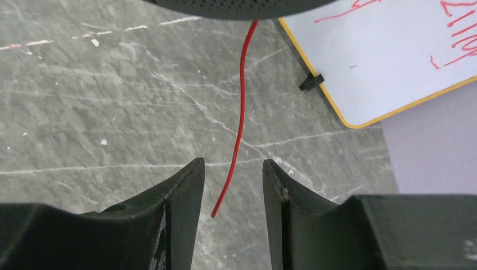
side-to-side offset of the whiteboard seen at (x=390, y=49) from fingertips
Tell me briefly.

Estimate: 21.6 cm right.

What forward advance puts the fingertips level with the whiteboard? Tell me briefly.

23.6 cm ahead.

